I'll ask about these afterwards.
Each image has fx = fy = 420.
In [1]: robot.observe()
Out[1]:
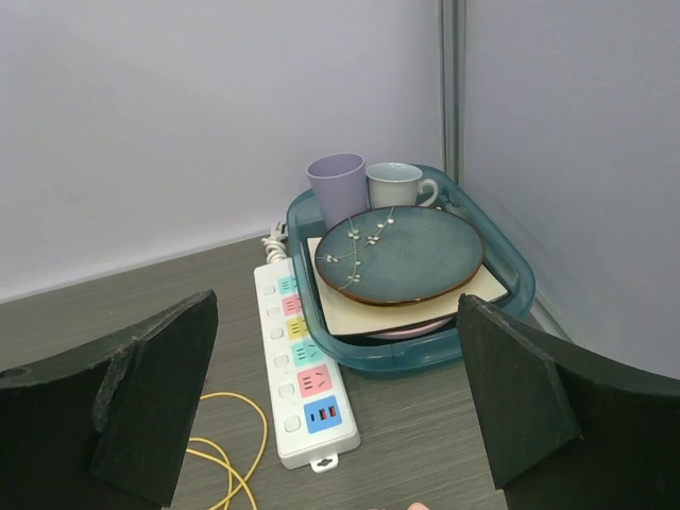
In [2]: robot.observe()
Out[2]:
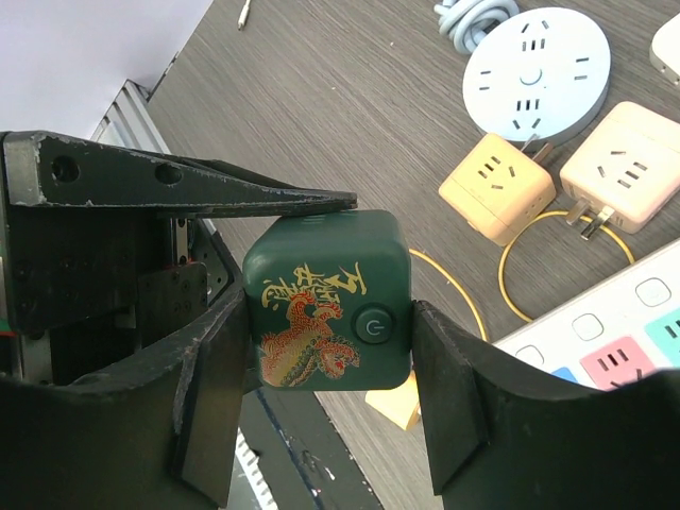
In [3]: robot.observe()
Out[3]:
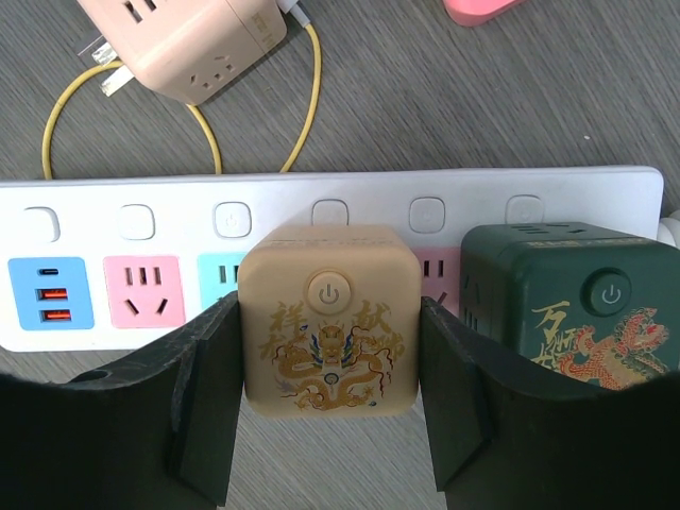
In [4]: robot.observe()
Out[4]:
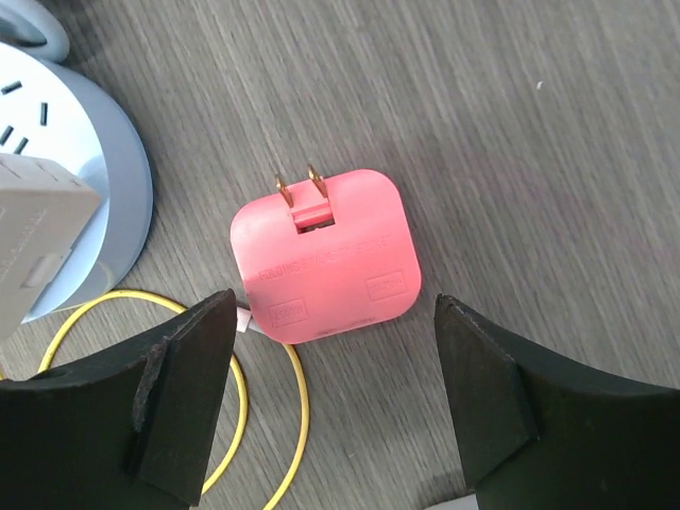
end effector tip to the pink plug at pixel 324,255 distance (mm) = 18
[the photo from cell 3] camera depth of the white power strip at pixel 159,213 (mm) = 176
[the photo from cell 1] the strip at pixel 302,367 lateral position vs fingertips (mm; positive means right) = -42
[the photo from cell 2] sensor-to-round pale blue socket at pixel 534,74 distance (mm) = 303
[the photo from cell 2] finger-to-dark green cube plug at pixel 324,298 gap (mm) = 11
